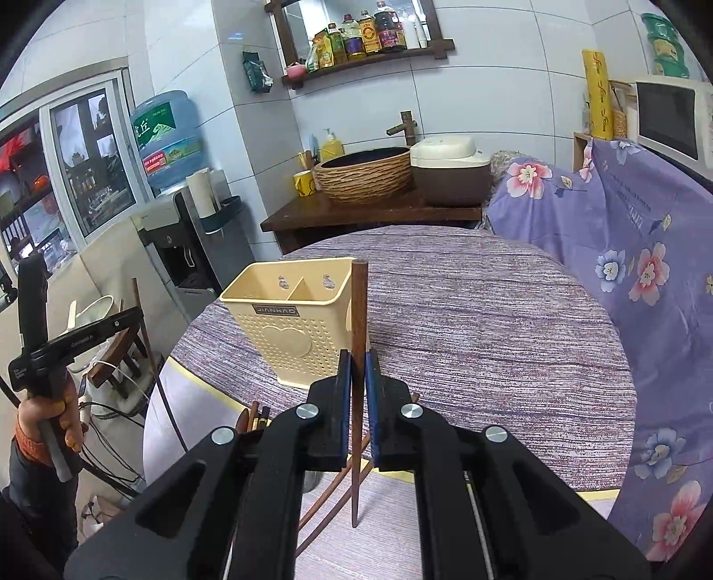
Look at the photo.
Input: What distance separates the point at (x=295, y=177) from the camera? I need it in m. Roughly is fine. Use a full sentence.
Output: In this image, the depth of the point at (x=295, y=177) is roughly 1.16m.
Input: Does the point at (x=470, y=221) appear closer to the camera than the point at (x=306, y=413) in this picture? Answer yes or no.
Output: no
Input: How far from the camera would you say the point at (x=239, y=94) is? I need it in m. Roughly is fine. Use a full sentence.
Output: The point at (x=239, y=94) appears at a camera distance of 0.79m.
